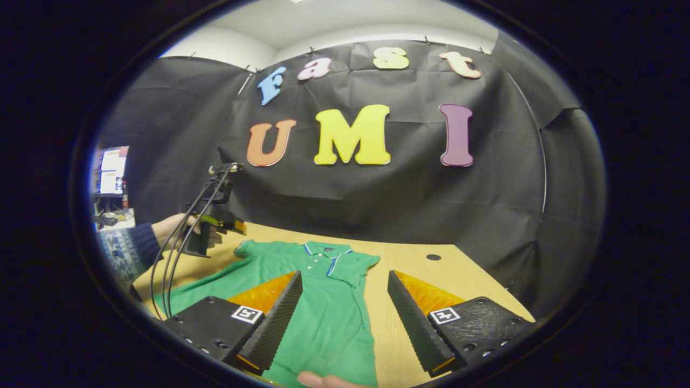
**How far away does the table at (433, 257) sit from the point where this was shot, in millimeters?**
516 mm

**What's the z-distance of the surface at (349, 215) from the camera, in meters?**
0.737 m

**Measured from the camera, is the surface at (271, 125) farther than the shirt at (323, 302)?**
yes

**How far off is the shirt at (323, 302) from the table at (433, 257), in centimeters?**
40.8 cm

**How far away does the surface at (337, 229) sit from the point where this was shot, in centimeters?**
76.3 cm

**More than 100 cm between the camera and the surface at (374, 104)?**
no

